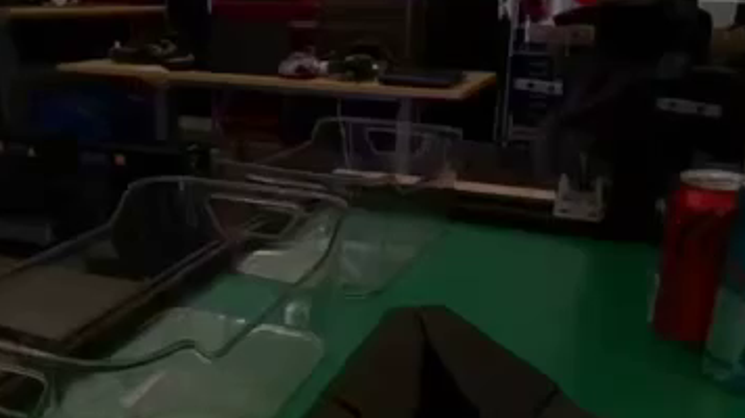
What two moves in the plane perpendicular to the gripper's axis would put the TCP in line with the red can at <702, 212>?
right: 22.9 cm, down: 9.6 cm
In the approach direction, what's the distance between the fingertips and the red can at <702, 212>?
approx. 34.0 cm
